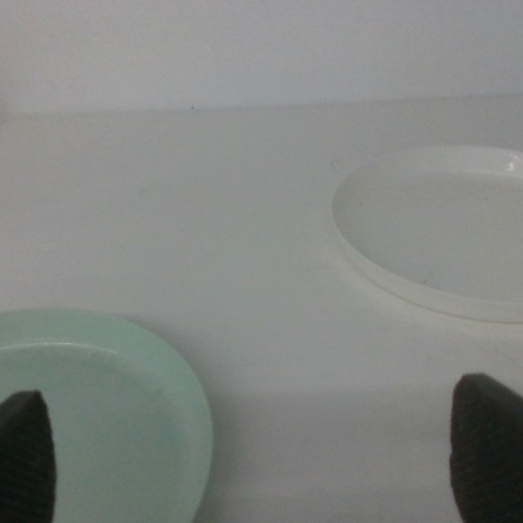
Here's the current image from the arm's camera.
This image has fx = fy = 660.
Should the operator aim the camera further left or right to frame the white bowl seen at (x=484, y=230) in the middle?
Right
Pushing it toward the image centre, which direction does the white bowl seen at (x=484, y=230) go: right or left?
Left
If you counted objects on each side of the photo's vertical midline, which side's count, left or right, would include the mint green bowl seen at (x=115, y=379)?
Left
